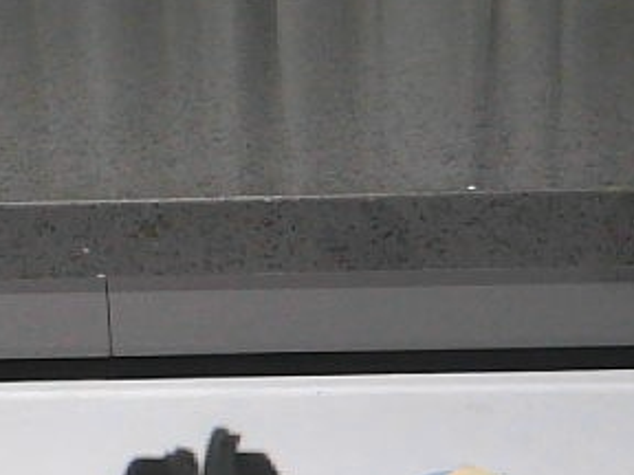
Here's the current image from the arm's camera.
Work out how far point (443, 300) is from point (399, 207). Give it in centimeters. Roughly 5.8cm.
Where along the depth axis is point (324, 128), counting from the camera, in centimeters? Roughly 62.0cm.
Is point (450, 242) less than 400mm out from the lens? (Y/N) N.
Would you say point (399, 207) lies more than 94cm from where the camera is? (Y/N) N.
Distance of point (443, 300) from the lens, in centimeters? Roughly 54.1cm.
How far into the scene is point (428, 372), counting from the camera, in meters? Roughly 0.562m.
